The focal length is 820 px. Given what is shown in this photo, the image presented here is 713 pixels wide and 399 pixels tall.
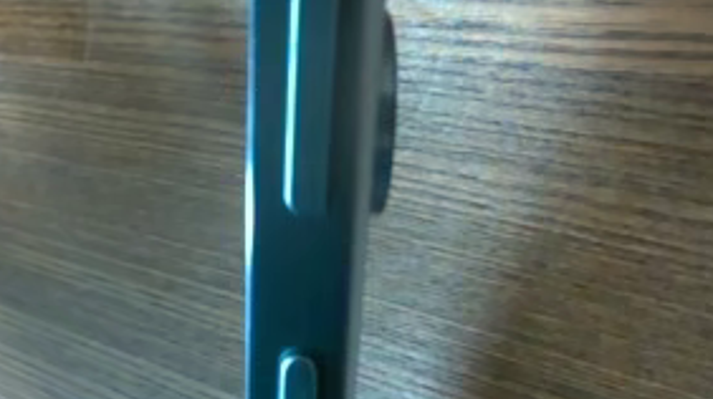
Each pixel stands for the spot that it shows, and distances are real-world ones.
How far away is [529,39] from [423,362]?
0.214 feet

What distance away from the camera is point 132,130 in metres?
0.199

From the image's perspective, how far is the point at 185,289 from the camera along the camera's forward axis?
196 millimetres

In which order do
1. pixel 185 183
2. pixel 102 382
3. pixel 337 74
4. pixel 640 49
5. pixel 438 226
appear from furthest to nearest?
pixel 102 382 → pixel 185 183 → pixel 438 226 → pixel 640 49 → pixel 337 74

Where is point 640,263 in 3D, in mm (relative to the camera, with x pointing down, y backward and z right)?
(11, -139, 47)

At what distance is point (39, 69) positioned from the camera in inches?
8.47

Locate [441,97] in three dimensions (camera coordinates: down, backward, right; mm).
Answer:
(-19, -154, 15)

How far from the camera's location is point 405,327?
16.5 cm

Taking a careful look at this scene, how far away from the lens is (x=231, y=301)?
0.188 metres

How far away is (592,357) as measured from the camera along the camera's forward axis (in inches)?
5.74

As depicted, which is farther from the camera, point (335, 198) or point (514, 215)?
point (514, 215)

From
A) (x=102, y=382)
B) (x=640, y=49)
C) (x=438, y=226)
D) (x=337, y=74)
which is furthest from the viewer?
(x=102, y=382)

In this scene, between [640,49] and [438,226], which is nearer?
[640,49]

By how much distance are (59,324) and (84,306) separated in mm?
14

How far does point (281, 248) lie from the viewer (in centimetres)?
6.1

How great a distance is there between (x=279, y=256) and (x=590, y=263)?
3.71 inches

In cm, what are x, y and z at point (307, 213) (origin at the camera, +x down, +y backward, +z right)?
(0.1, -6.1, -0.4)

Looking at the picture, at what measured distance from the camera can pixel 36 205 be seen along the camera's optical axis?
0.223 m

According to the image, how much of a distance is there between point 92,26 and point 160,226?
2.11 inches

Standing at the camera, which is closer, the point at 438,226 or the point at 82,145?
the point at 438,226

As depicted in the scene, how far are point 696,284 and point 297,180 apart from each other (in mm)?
96

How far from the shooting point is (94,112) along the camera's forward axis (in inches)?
8.08
